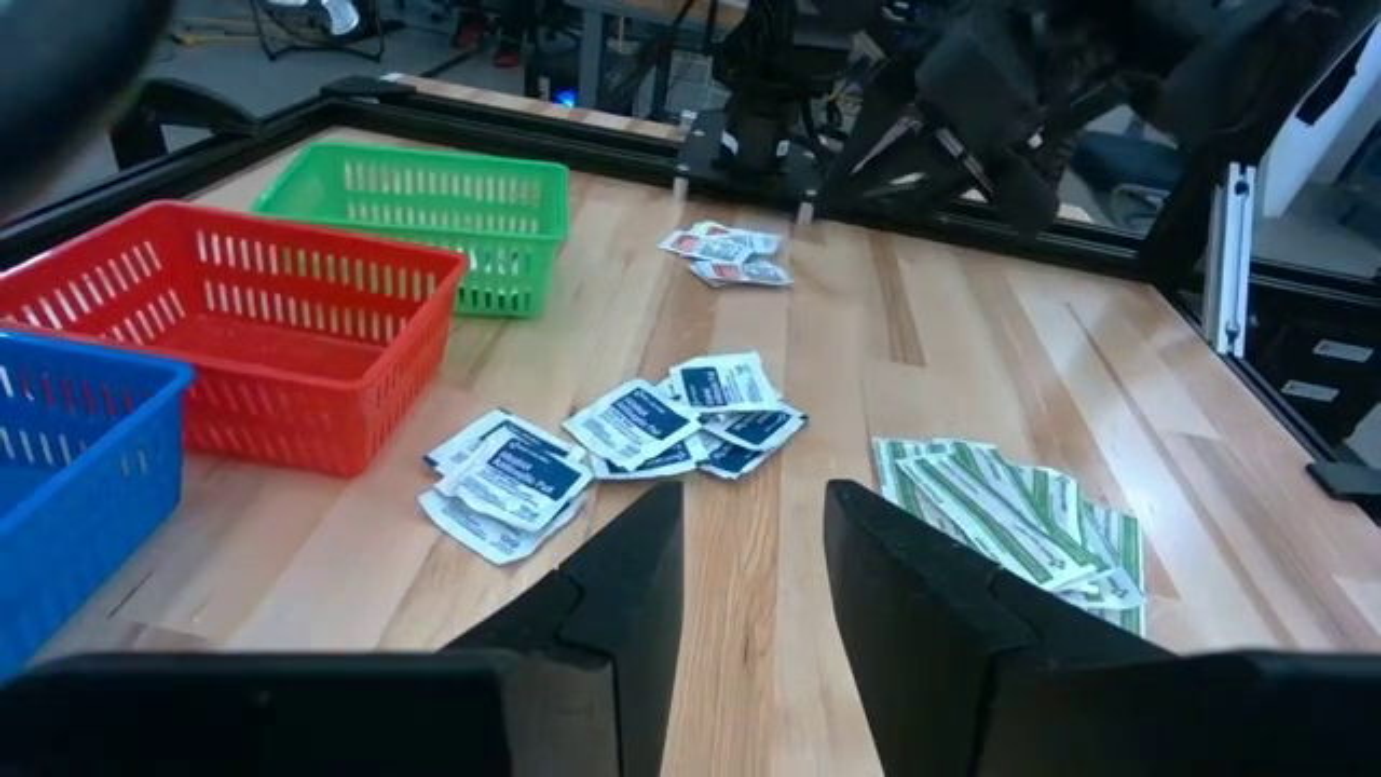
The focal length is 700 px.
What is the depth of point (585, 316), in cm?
41.5
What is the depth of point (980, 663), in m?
0.060
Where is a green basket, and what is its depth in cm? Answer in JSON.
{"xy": [471, 203], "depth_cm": 45.0}
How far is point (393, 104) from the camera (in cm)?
63.7
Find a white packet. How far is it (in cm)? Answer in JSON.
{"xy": [635, 421], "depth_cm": 33.2}
